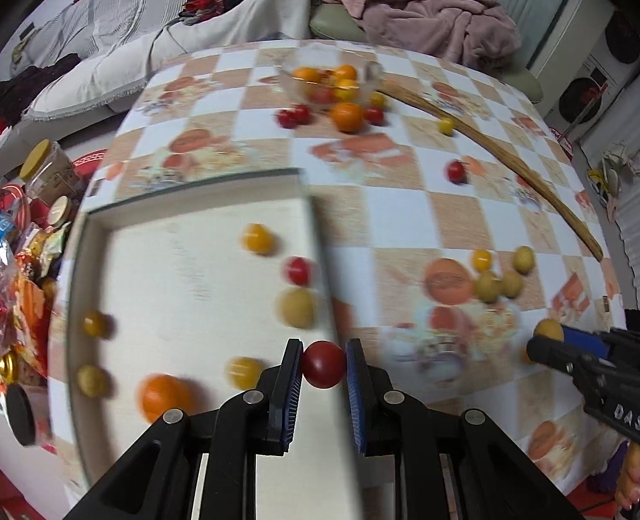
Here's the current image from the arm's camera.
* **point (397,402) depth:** 73 millimetres
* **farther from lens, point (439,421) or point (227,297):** point (227,297)
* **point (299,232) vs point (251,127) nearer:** point (299,232)
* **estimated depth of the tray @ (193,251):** 198 millimetres
